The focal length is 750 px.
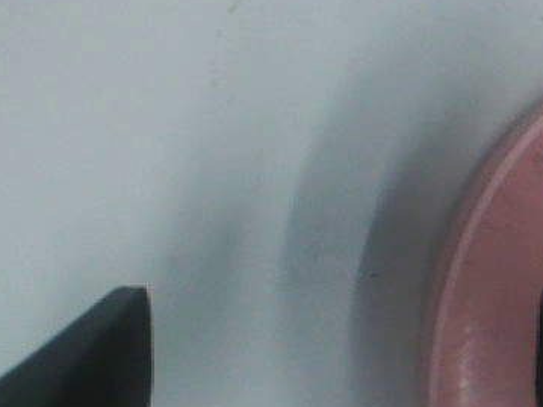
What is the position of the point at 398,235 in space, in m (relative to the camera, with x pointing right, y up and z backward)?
(0.038, -0.009, -0.222)

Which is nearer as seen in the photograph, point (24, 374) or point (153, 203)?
point (24, 374)

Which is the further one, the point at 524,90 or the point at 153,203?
the point at 524,90

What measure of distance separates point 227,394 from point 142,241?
4.7 centimetres

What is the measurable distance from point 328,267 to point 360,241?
0.47 inches

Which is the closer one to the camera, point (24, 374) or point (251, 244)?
point (24, 374)

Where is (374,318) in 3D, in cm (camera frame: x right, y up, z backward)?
(3.0, -3.3, -22.0)

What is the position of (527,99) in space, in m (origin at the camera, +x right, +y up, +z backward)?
(0.081, 0.033, -0.232)

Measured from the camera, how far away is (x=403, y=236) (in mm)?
223

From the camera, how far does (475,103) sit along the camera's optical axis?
228mm

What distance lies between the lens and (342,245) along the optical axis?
0.22 meters

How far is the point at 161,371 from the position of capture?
0.21m

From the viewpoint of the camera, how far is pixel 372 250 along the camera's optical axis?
0.723 ft

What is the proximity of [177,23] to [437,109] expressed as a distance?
0.266 feet

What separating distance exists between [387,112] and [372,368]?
2.93 inches

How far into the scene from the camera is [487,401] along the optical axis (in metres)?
0.22

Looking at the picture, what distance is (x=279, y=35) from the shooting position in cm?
21.5

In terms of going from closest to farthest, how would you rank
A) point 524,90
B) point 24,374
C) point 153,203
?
point 24,374
point 153,203
point 524,90

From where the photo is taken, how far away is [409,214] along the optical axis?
22.3 cm

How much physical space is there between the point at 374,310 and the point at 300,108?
0.06m

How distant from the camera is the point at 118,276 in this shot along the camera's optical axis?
20.6 centimetres

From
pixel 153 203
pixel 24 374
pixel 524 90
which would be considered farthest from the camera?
pixel 524 90
